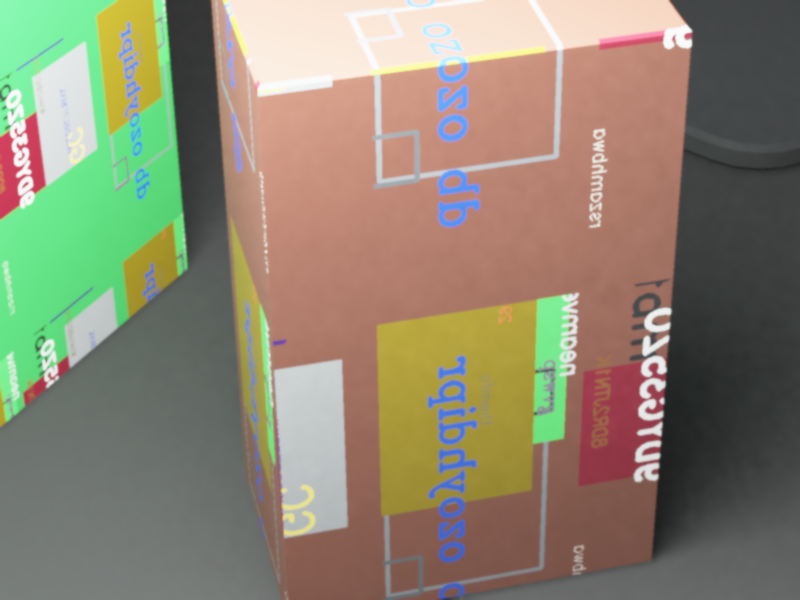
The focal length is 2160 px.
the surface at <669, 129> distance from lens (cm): 48.4
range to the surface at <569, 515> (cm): 54.5
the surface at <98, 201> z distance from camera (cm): 61.8
